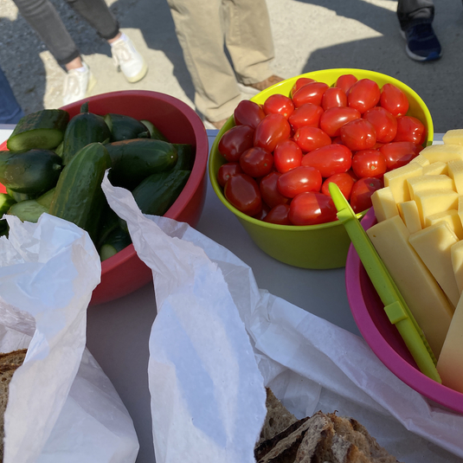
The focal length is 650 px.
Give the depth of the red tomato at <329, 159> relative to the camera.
Roughly 50.5 cm from the viewpoint.
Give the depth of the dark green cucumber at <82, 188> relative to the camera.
Roughly 48.9 cm from the viewpoint.
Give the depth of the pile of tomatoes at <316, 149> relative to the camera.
Roughly 52.3 cm from the viewpoint.
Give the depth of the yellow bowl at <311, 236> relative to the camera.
Roughly 47.0 cm from the viewpoint.
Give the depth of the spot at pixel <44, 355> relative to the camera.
Roughly 36.9 cm from the viewpoint.
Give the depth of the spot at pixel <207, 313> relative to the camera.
Roughly 38.1 cm from the viewpoint.
